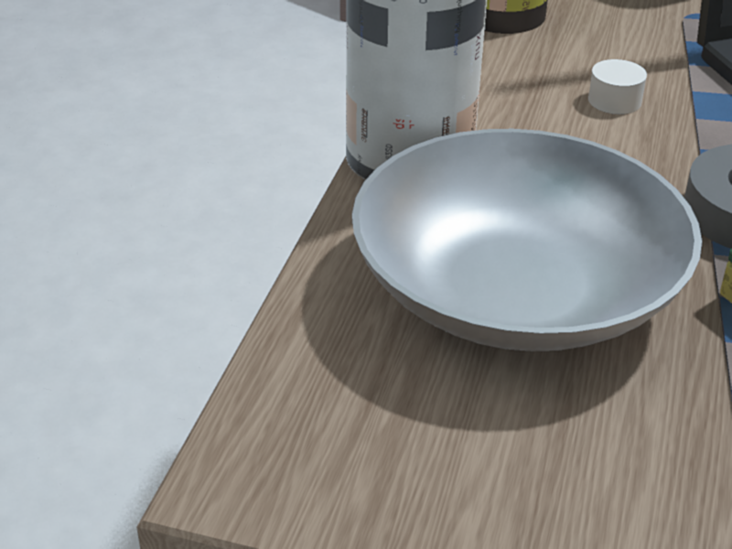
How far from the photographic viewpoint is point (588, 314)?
51.4cm

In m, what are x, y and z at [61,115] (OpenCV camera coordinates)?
(-0.488, -0.254, 1.897)

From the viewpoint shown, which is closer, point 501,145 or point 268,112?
point 501,145

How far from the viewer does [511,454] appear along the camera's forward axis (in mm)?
454

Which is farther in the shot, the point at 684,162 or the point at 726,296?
the point at 684,162

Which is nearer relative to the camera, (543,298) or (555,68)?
(543,298)

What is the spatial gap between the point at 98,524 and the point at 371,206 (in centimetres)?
82.3

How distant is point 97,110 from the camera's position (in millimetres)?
1912

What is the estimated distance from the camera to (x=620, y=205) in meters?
0.552

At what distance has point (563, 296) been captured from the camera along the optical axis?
1.717 ft

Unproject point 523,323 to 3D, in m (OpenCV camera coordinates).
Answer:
(0.068, 0.021, 0.508)

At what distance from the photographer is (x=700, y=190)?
0.559m

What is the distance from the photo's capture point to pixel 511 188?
57.1cm

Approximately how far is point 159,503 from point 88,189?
1358 millimetres

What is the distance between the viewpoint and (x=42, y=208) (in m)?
1.696

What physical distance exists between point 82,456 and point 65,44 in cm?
100.2

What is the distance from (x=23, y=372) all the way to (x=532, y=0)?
0.919m
